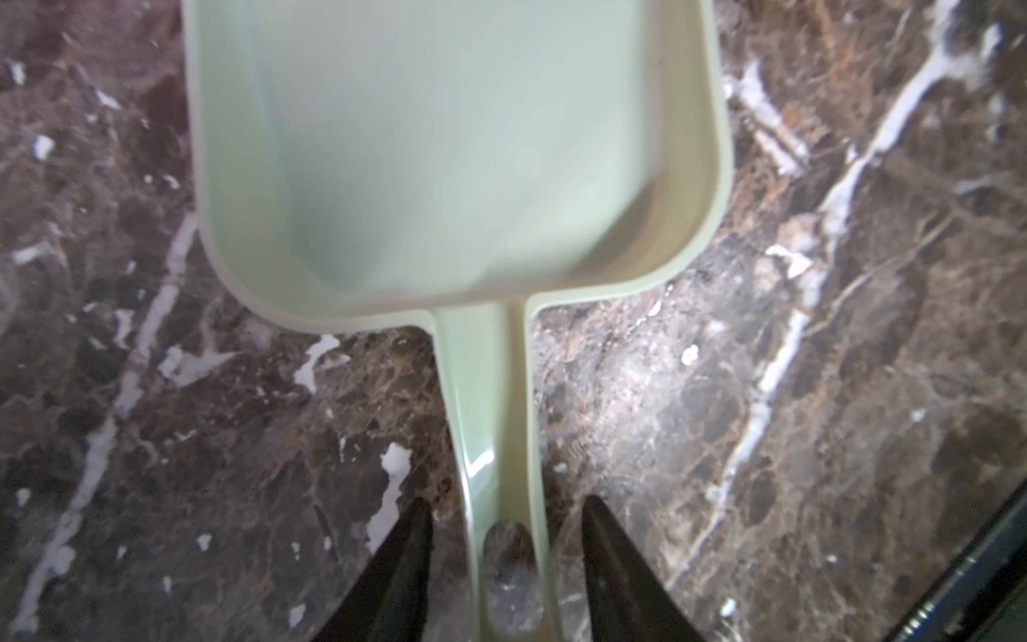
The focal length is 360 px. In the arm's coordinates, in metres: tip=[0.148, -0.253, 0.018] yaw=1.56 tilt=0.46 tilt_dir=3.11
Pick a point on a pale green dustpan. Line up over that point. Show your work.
Pale green dustpan: at (458, 163)
Where the gripper would land: (500, 502)
Gap right in the image ≈ -0.011 m
Gap up in the image ≈ 0.091 m
Image right, in the arm's axes = (cos(yaw), sin(yaw)) = (cos(1.56), sin(1.56)) = (0.011, 1.000)
Image up, in the arm's axes = (-sin(yaw), cos(yaw)) = (-1.000, 0.011)
Move = gap right · image right + gap up · image up = -0.011 · (0.011, 1.000) + 0.091 · (-1.000, 0.011) = (-0.091, -0.010) m
Target = tip + move = (0.148, -0.253) + (-0.091, -0.010) = (0.057, -0.263) m
Length of the move = √((-0.091)² + (-0.010)²) = 0.092 m
Lined up before moving (within 0.02 m)? 0.092 ≥ 0.02, so no
